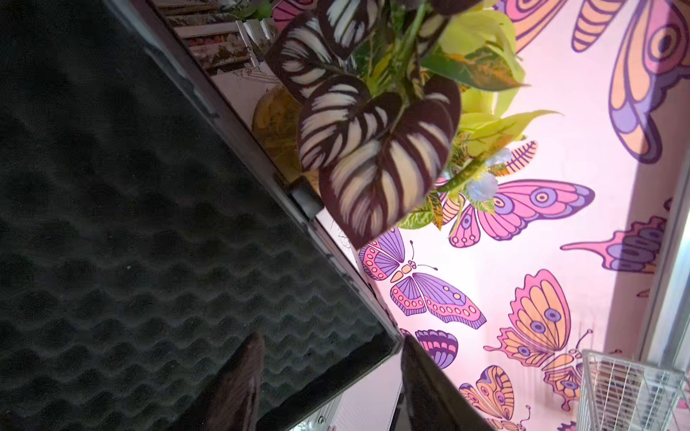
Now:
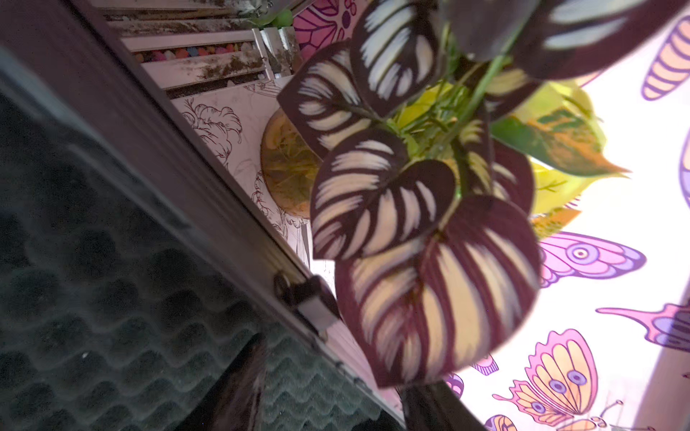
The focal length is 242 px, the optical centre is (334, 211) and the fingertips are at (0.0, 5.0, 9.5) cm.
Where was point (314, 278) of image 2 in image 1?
[301, 177]
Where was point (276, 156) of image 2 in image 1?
[267, 135]
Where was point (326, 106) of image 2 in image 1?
[304, 64]
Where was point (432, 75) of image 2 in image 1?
[376, 21]
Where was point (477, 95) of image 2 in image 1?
[411, 36]
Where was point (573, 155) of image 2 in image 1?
[491, 79]
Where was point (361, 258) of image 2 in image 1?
[337, 164]
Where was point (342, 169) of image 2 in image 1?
[320, 108]
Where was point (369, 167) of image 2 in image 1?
[340, 104]
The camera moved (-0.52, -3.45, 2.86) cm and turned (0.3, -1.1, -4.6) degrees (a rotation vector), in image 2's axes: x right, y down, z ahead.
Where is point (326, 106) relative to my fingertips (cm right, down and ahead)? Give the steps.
Same point in image 1: (304, 64)
Lens distortion: small, but non-square pixels can throw off triangulation
Depth ≈ 10.6 cm
Right of the camera ≈ -0.4 cm
Down from the camera ≈ -4.3 cm
Offset = (right, down, depth) - fingertips = (-0.4, -4.3, 10.6) - (0.0, 5.0, 9.5) = (-0.4, -9.3, 1.1) cm
Would the fingertips close on that exact spot? no
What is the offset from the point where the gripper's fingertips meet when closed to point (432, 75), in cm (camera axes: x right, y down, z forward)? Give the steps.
Same point in image 1: (376, 21)
Lens distortion: small, but non-square pixels can throw off triangulation
Depth ≈ 8.3 cm
Right of the camera ≈ 3.3 cm
Down from the camera ≈ -4.4 cm
Offset = (right, down, depth) - fingertips = (3.3, -4.4, 8.3) - (0.0, 5.0, 9.5) = (3.3, -9.4, -1.2) cm
Would the fingertips close on that exact spot? no
